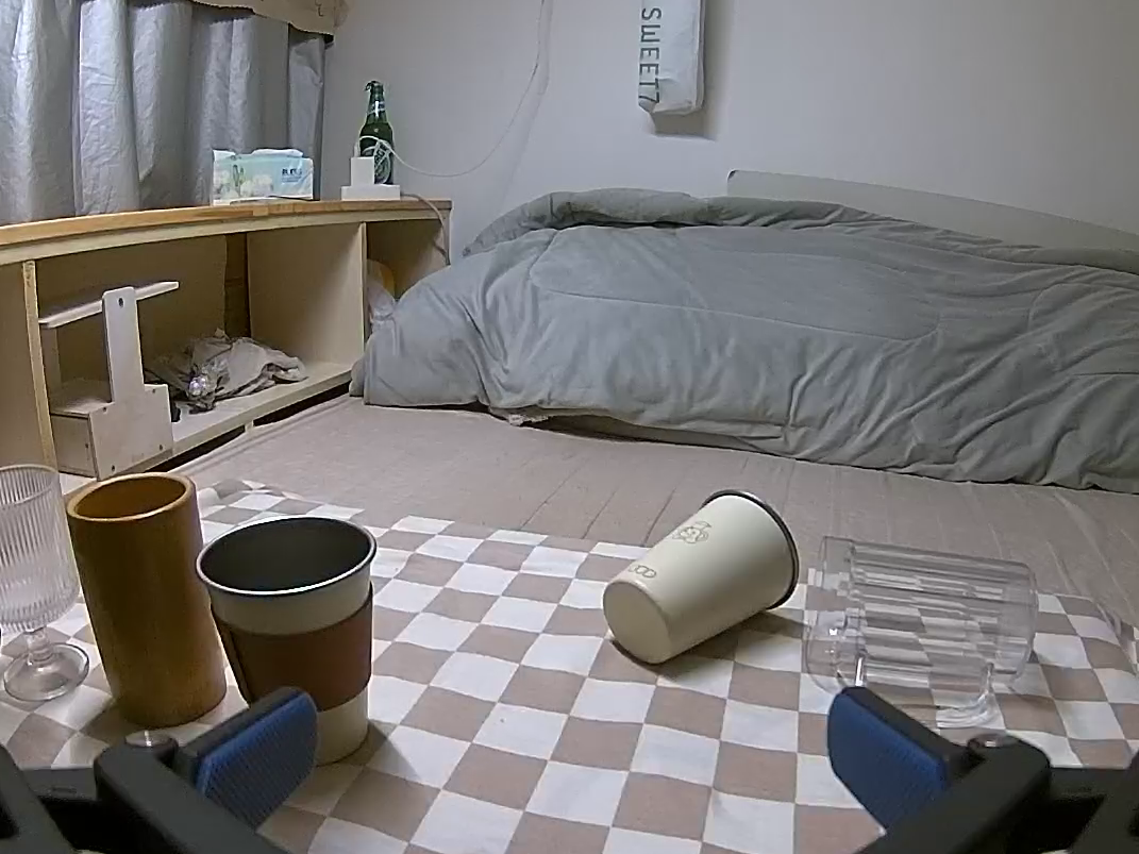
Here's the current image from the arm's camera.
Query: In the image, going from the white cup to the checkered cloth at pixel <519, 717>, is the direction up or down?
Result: down
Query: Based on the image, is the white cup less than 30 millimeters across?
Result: nope
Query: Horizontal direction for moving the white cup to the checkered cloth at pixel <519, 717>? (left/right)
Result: left
